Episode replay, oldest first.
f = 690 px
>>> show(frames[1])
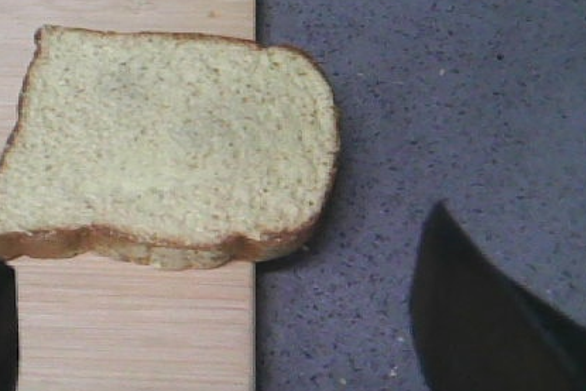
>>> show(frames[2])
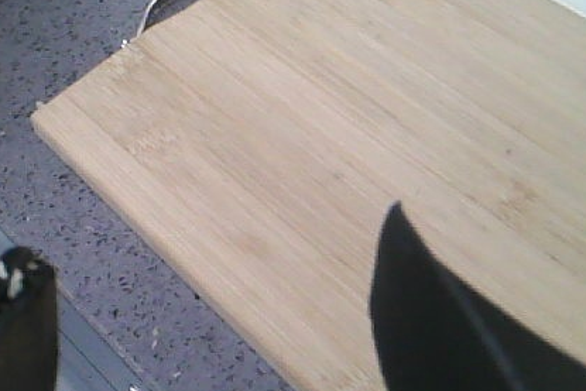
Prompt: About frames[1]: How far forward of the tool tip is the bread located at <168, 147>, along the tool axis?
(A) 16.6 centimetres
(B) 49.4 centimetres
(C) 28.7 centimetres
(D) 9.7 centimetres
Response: (A)

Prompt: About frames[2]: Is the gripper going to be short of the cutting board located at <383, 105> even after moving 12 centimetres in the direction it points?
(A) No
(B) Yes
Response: (B)

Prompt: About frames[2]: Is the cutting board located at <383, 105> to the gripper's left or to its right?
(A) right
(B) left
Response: (A)

